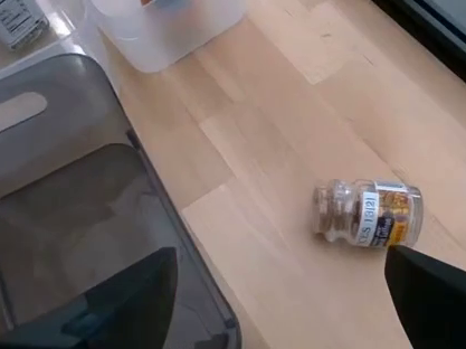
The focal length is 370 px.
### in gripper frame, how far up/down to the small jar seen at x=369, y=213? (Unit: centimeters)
down 2.5 centimeters

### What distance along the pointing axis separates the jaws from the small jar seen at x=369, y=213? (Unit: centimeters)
~10.0 centimeters

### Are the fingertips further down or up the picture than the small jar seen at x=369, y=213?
down

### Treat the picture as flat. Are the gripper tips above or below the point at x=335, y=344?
above

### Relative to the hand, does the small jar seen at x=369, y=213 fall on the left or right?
right

